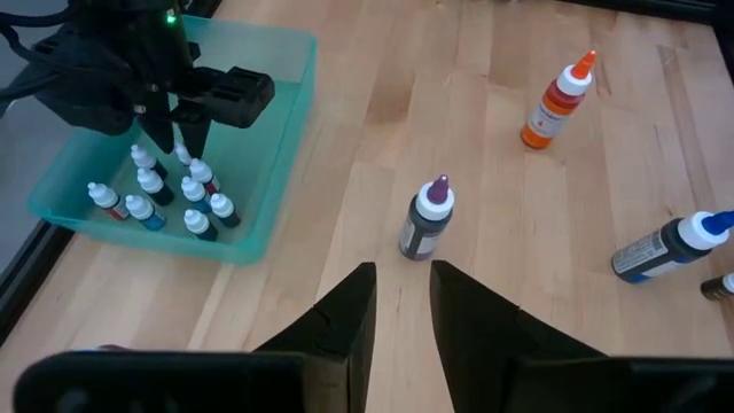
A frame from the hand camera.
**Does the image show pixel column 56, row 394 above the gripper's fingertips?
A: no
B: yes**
A

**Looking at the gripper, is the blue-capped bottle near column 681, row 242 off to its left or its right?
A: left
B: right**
B

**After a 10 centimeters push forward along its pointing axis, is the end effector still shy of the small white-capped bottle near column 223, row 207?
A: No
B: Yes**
B

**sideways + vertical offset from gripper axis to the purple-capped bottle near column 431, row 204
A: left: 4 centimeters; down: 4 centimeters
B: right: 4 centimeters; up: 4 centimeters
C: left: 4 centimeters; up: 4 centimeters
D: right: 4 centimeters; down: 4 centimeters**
D

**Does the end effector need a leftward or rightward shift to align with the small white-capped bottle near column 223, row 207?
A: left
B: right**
A

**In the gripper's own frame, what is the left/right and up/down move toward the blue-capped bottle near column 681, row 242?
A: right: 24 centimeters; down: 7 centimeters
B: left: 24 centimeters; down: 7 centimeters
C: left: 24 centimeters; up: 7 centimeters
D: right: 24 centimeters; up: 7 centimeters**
A

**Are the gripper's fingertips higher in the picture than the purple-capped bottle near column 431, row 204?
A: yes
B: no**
B

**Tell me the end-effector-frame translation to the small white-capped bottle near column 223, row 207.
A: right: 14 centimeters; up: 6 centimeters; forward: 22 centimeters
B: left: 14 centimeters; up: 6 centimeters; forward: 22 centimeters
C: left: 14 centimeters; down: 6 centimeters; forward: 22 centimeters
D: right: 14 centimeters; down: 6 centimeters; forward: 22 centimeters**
C

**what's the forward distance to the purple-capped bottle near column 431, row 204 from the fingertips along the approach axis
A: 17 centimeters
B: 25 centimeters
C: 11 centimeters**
A

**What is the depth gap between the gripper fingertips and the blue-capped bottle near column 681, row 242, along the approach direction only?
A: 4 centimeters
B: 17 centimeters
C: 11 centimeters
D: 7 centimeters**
B

